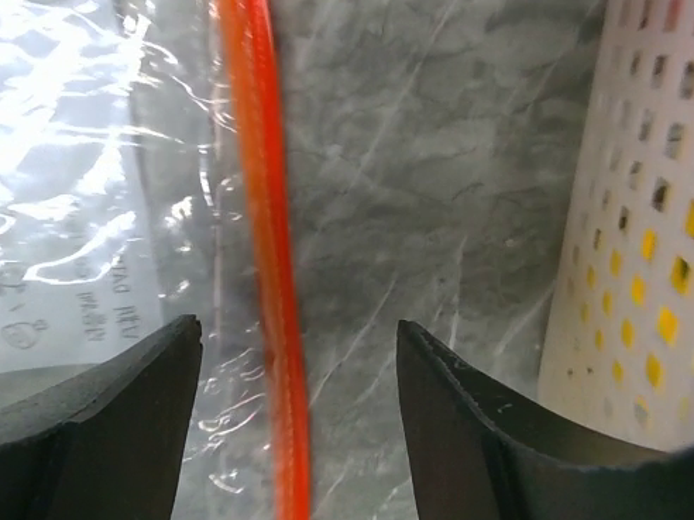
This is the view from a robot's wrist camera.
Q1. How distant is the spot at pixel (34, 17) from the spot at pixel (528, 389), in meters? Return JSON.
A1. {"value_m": 0.195}

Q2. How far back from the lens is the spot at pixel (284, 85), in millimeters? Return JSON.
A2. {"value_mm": 148}

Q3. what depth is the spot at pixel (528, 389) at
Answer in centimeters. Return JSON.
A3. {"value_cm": 20.7}

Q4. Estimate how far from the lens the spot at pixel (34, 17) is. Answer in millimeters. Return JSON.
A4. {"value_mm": 131}

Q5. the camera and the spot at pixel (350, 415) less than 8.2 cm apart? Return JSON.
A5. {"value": false}

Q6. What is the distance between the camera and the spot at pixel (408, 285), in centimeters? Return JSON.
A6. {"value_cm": 18.0}

